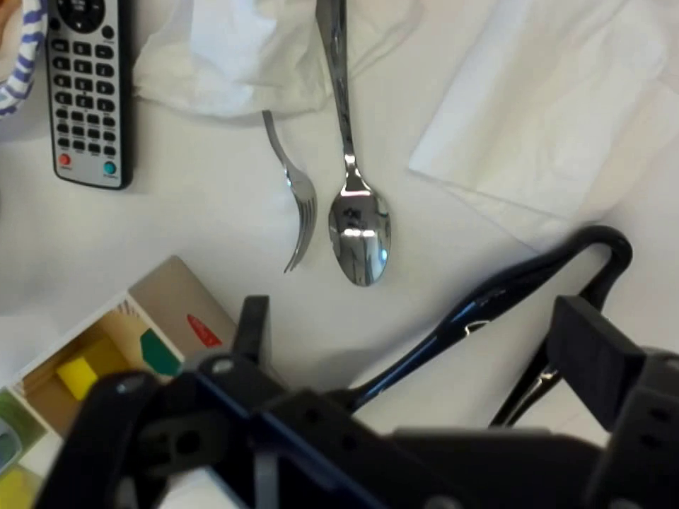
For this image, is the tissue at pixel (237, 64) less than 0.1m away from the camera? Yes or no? No.
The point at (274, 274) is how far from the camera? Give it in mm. Its depth is about 349mm.
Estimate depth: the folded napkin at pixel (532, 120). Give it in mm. The folded napkin at pixel (532, 120) sits about 279mm away.
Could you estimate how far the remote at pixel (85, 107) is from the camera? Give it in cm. Looks like 30.4cm.
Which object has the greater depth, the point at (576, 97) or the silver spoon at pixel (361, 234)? the silver spoon at pixel (361, 234)
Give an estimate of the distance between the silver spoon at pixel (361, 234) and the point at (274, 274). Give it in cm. Best guess: 6.8cm.
